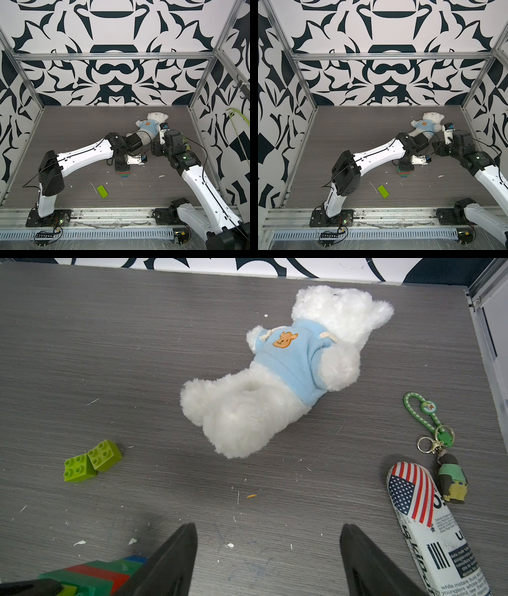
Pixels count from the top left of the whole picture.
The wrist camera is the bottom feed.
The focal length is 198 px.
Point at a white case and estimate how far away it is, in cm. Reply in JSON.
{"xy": [440, 548], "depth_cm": 22.4}
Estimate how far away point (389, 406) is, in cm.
32.4
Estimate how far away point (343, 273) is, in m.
0.453
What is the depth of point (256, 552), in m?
0.261
